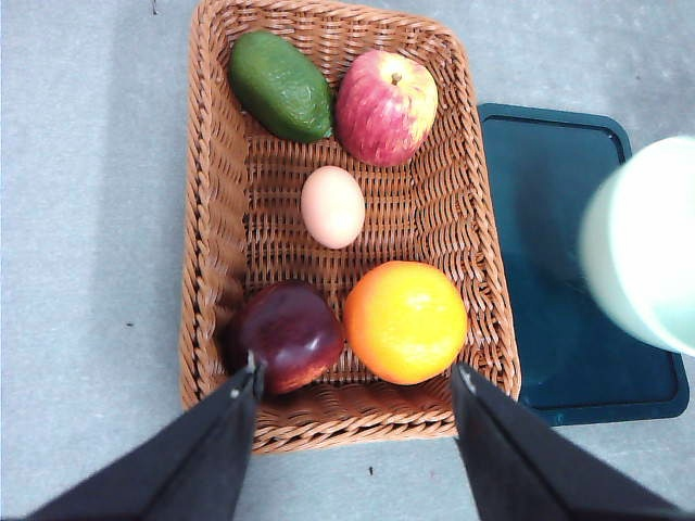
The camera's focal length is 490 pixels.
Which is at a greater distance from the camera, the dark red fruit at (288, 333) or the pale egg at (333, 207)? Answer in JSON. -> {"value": "pale egg"}
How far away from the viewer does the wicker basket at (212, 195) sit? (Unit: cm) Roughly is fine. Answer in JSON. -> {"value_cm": 30}
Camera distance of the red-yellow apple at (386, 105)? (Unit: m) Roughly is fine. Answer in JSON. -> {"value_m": 0.32}
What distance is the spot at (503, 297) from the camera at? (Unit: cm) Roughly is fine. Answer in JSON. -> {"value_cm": 32}
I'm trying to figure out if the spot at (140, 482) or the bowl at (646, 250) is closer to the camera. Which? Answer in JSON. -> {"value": "spot at (140, 482)"}
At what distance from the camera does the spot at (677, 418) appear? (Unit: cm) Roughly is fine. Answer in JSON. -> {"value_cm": 40}
